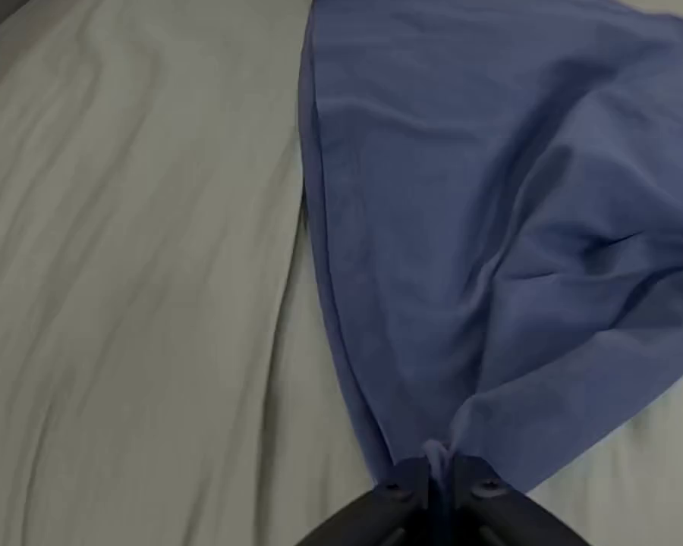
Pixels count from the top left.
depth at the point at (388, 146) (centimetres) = 22.6
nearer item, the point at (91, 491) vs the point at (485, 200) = point at (91, 491)
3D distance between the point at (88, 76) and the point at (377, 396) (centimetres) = 34.7
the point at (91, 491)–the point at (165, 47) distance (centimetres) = 32.3
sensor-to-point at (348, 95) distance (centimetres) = 25.3
